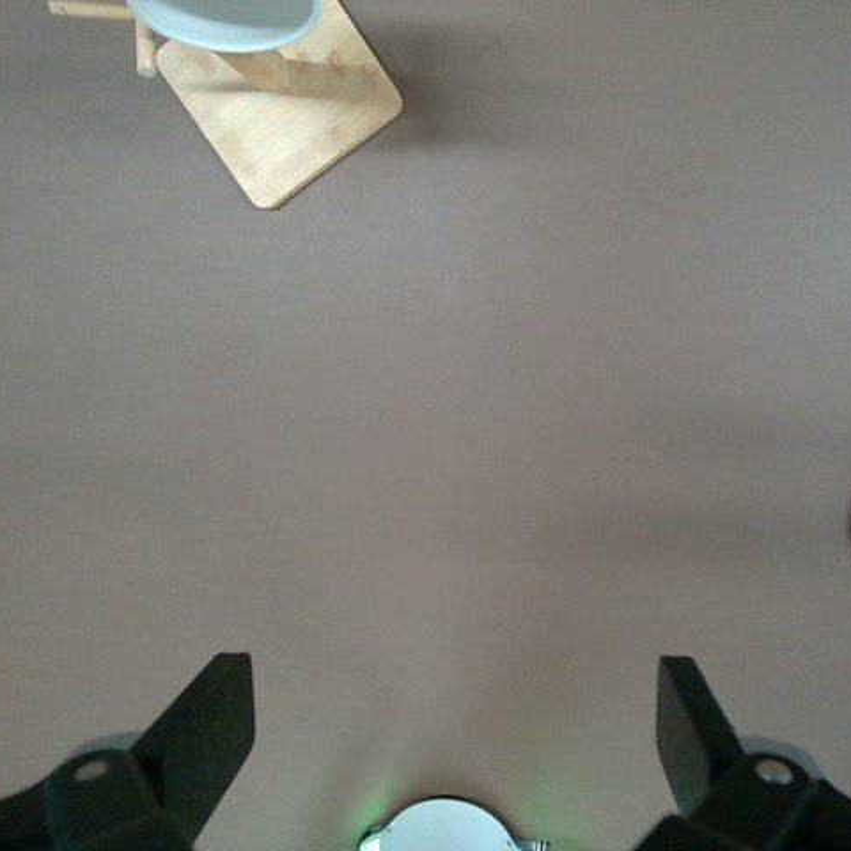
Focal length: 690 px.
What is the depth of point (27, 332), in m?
0.647
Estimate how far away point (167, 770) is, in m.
0.114
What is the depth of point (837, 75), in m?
0.574
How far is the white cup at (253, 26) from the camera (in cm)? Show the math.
Actual size ~ 8.7 cm
Edges: (148, 26), (314, 26)
Apparent size = 314 - 148 = 166 px
Depth = focal length * actual size / apparent size = 690 * 8.7 / 166 = 36.2 cm
